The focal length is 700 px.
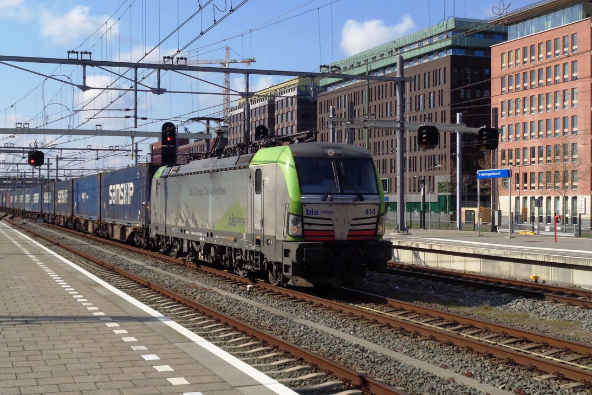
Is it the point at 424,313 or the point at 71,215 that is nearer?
the point at 424,313

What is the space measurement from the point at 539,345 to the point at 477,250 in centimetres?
1336

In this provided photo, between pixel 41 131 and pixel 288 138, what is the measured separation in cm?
3521

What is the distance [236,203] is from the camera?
58.8 feet

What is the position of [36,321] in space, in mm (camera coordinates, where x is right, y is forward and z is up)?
(-4089, 11088, -1951)

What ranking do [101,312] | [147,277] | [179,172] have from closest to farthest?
[101,312] < [147,277] < [179,172]

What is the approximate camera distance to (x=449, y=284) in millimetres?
17936

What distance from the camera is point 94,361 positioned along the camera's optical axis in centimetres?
820

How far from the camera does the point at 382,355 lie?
31.0 feet

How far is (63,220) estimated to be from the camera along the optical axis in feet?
177

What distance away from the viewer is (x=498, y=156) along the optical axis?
2846 inches

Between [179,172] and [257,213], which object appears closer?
[257,213]

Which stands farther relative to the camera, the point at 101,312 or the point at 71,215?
the point at 71,215

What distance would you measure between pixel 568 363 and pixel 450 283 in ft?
29.7

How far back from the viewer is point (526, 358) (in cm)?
899

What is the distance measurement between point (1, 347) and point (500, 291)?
38.3 ft

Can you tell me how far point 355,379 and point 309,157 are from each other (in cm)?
836

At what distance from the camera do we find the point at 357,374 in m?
7.63

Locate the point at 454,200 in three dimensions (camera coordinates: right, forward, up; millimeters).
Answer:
(17721, 78493, -303)

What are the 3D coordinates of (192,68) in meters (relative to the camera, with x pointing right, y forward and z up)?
(-3.36, 22.86, 4.19)

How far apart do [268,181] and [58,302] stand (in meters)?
5.26

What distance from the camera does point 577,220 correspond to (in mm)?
48001

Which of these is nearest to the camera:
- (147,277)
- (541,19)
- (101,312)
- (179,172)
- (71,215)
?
(101,312)
